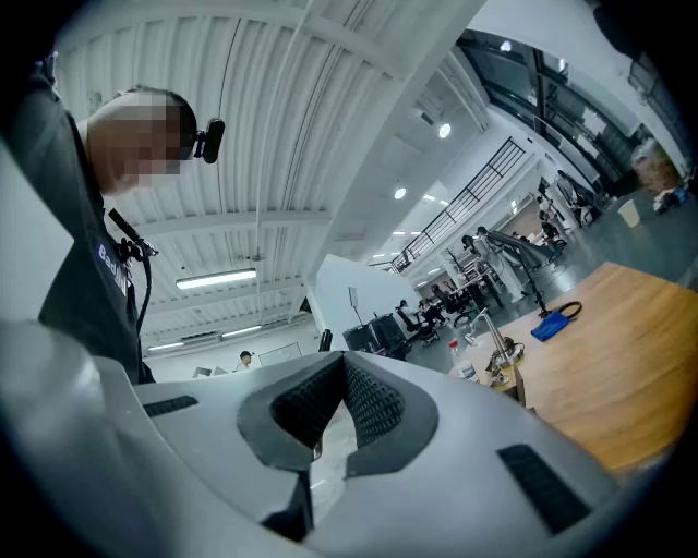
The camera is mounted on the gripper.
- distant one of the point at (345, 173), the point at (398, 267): point at (398, 267)
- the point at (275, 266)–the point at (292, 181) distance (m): 1.78
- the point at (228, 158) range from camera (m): 1.15
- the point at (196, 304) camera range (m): 2.59
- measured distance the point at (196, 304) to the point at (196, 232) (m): 2.01
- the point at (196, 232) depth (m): 1.48
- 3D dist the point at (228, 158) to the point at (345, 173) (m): 1.28
